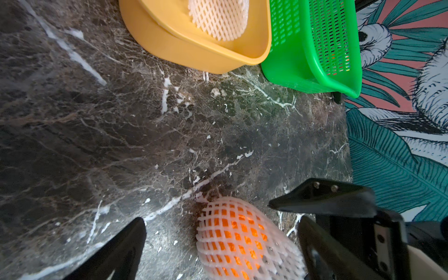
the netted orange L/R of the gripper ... right
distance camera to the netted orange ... 0.137 m
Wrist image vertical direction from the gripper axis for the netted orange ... down
